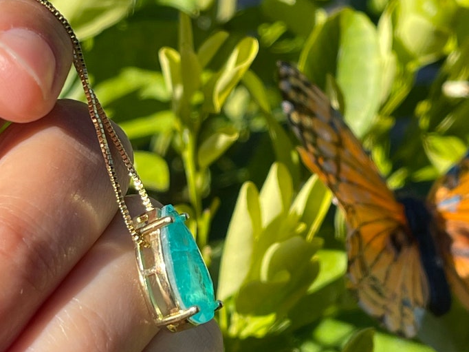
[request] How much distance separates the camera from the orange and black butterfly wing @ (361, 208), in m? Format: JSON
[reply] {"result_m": 0.216}
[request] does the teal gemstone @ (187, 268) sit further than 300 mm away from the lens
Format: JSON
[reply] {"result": false}
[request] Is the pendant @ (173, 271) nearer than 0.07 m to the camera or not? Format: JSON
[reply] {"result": false}
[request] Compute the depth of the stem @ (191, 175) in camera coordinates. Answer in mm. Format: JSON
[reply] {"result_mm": 199}
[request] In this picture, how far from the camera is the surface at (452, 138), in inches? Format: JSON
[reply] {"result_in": 9.3}
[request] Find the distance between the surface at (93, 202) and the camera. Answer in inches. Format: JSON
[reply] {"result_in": 6.6}
